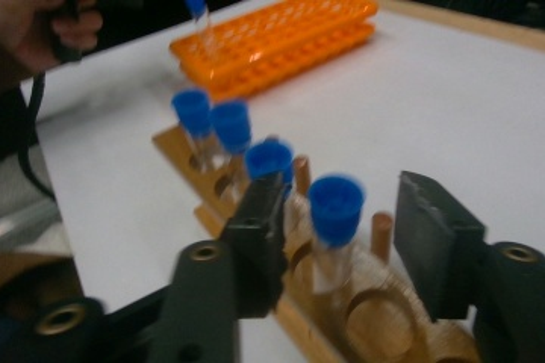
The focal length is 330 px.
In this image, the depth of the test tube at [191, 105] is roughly 14 cm.
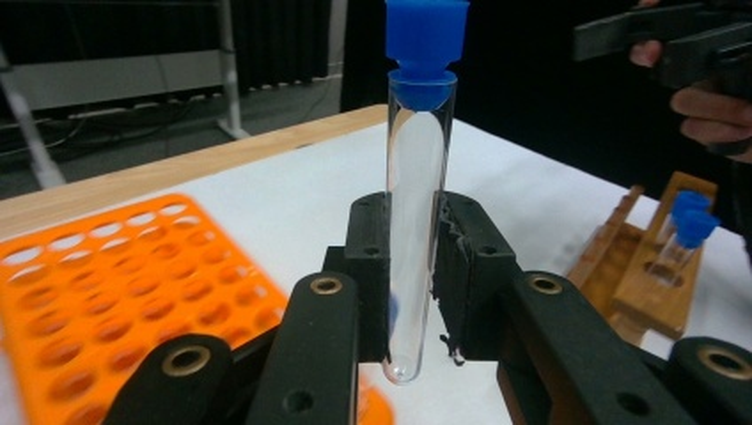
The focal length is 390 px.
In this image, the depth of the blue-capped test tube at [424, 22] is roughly 6 cm.
